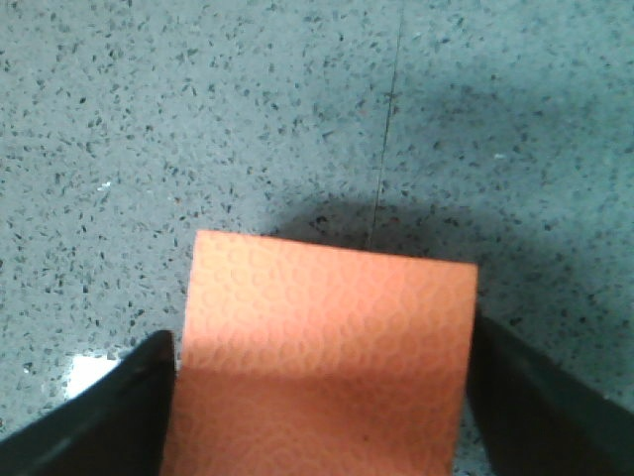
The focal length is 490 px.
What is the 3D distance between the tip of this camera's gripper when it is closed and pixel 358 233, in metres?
0.059

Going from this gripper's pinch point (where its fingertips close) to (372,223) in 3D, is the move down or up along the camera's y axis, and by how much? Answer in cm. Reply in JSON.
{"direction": "up", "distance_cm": 3.3}

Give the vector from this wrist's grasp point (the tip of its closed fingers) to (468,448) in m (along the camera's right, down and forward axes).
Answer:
(0.046, 0.039, 0.040)

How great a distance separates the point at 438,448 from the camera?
0.321ft

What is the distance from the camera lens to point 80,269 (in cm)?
16.9

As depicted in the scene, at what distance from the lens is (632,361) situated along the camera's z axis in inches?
6.18

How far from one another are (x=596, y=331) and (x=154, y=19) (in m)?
0.185

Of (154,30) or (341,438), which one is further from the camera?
(154,30)

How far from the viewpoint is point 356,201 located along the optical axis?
16.7cm

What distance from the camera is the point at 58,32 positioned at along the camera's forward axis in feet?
0.587

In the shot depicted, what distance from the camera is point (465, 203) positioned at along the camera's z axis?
6.50 inches

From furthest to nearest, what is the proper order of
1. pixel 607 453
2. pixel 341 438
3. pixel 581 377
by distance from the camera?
1. pixel 581 377
2. pixel 341 438
3. pixel 607 453

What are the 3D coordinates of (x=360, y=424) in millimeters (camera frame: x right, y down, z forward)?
(9, 40, 99)

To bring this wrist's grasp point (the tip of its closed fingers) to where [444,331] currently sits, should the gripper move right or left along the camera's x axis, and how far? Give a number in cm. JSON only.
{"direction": "right", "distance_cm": 2.4}

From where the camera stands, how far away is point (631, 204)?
16.2 centimetres

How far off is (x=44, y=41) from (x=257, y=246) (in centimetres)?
13.4

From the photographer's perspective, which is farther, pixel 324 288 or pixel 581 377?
pixel 581 377

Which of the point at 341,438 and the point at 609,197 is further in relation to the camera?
the point at 609,197

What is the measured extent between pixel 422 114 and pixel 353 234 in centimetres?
4.8

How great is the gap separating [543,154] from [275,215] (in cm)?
9.3

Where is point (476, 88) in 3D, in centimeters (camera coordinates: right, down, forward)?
(5.6, -4.7, 16.9)

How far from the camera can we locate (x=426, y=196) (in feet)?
0.544

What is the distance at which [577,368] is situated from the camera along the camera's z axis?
0.517 feet

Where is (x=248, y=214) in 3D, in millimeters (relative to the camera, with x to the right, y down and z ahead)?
(-23, -4, 168)

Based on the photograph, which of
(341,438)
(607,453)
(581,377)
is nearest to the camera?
(607,453)

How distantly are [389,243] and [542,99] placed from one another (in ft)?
0.235

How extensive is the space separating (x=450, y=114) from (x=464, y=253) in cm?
4.8
